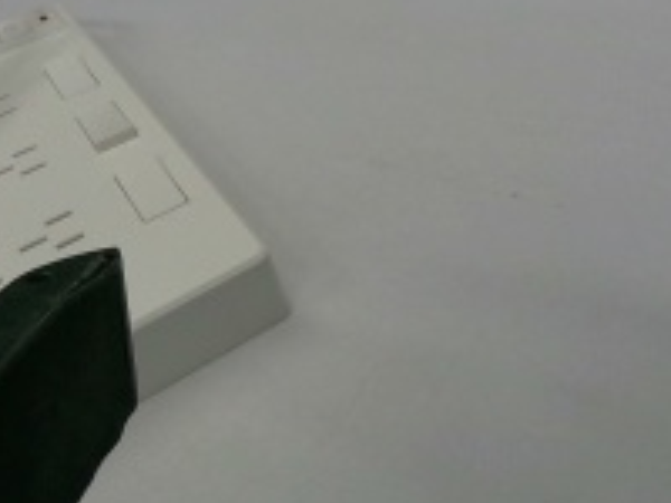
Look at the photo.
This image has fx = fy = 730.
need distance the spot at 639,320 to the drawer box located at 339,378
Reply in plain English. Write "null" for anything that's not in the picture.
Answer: null
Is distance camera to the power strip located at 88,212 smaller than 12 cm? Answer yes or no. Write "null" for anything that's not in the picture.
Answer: no
